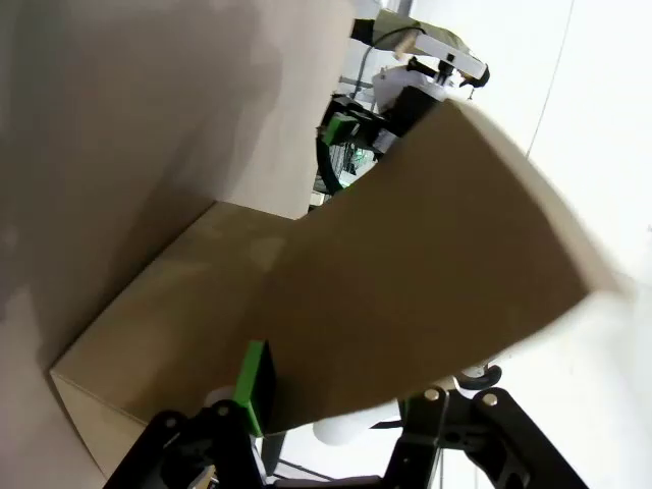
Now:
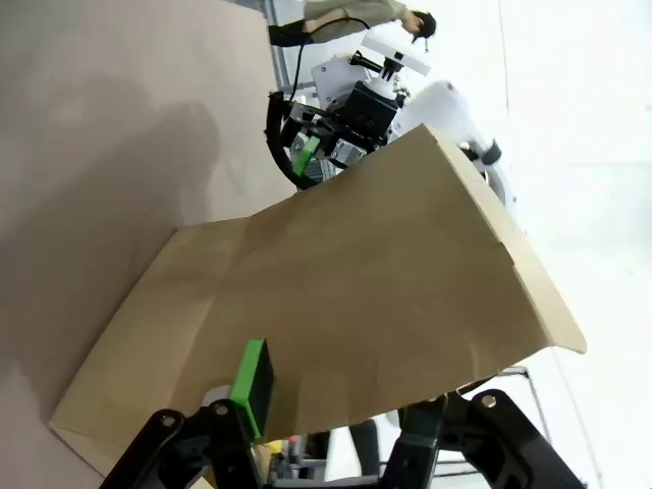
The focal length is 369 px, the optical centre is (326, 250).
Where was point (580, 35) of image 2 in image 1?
[615, 143]
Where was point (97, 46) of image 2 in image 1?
out of view
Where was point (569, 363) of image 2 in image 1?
hidden
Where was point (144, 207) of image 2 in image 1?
[199, 171]
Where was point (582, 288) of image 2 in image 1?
[521, 371]
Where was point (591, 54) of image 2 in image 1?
[618, 164]
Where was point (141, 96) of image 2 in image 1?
[238, 59]
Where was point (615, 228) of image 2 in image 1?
[573, 329]
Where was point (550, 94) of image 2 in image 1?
[565, 184]
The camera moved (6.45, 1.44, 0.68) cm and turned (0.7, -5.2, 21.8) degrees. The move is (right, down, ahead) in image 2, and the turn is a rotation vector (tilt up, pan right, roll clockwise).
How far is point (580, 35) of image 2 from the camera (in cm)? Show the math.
Same point in image 1: (615, 143)
Lens distortion: too large to triangulate
Depth by eye ≈ 270.3 cm
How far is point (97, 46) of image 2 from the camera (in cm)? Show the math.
Same point in image 1: out of view, so can't triangulate
Depth by eye ≈ 22.2 cm
